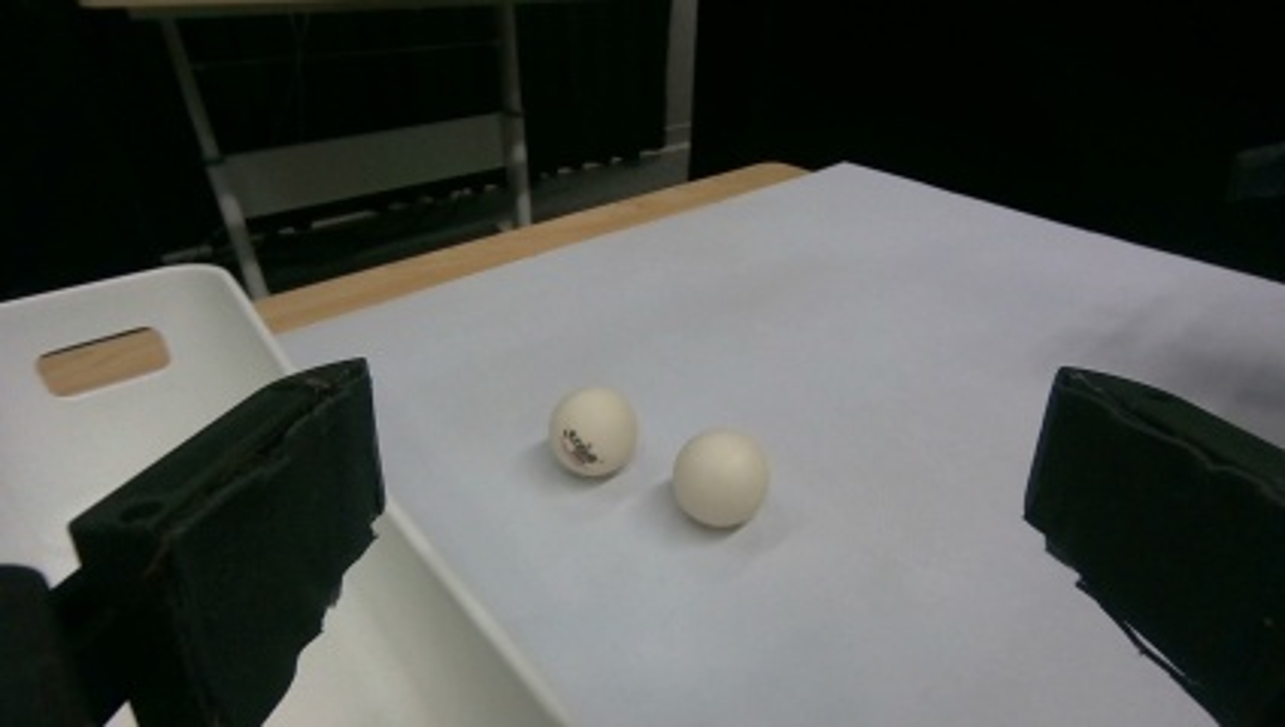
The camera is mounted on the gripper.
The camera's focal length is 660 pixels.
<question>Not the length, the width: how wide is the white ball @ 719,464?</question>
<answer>4 centimeters</answer>
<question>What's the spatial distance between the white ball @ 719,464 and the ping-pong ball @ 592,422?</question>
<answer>6 centimeters</answer>
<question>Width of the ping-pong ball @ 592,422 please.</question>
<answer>4 centimeters</answer>
